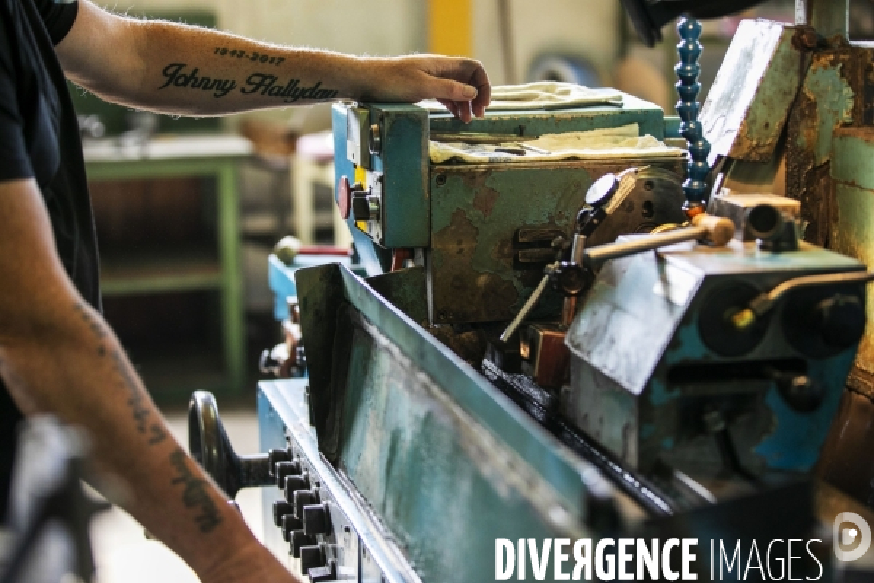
How far away from the viewer does the green workbench at (181, 263) sit, in feet? Format: JSON
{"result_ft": 16.2}
How far from the camera would you say the teal painted metal panel at (434, 368) is, in feet? Format: JSON
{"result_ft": 6.6}
Which is farther from the spot the photo was taken from, the surface at (466, 178) or the surface at (730, 247)? Format: JSON
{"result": "surface at (466, 178)"}
Depth estimate for the surface at (592, 497), please. Report lengths in feet. Format: JSON
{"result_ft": 5.5}
Looking at this photo, what's the depth of the surface at (847, 124), in feet? Format: JSON
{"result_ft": 7.5}
How far is the surface at (730, 247) to the green workbench at (181, 263), in feet? Format: JSON
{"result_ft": 10.5}
